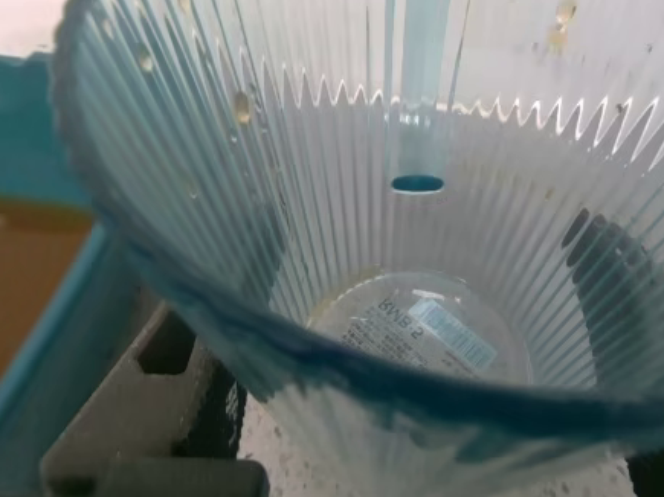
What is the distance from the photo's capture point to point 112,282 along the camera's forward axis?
0.17 metres

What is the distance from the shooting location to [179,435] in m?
0.08

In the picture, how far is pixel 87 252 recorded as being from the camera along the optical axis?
0.499 ft

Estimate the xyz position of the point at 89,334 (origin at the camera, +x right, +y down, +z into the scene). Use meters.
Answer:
(-0.076, 0.027, 0.164)

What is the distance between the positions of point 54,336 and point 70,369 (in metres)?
0.02

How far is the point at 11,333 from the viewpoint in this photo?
230 mm

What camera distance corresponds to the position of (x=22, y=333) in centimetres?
22.9

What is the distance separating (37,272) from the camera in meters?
0.24

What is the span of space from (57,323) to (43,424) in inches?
1.46

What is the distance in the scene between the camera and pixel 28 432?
14.8 centimetres

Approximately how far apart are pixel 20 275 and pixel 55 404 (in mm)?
112

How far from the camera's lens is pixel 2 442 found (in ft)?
0.44

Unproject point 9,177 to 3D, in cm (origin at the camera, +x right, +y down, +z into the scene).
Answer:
(-15.4, -3.4, 25.3)

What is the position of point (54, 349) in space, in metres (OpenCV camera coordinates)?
(-0.075, 0.028, 0.142)

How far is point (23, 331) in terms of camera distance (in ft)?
0.75
